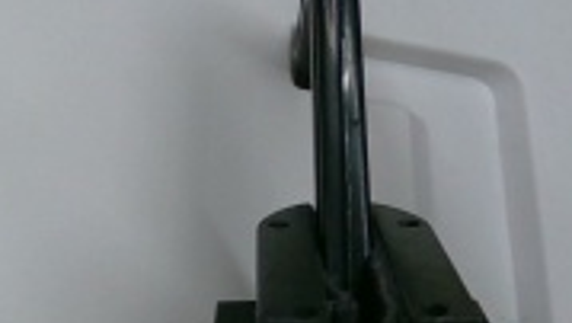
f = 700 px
(1) Give the depth of the surface at (228,148) relative to the camera.
Solution: roughly 7.0 in
(2) At what distance from the camera does the surface at (417,81) appear?
Solution: roughly 7.8 in
(3) What depth would a depth sensor at the camera report for the surface at (65,308)?
Solution: roughly 6.1 in
(4) how far the surface at (509,241) from the surface at (65,308)
Solution: roughly 4.7 in
(5) quick check: the surface at (132,190) or the surface at (509,241) closer to cam?
Solution: the surface at (132,190)
(6) Need depth of the surface at (538,183) from the camera.
Solution: roughly 7.6 in
(7) The surface at (493,283) — depth?
Solution: roughly 7.3 in
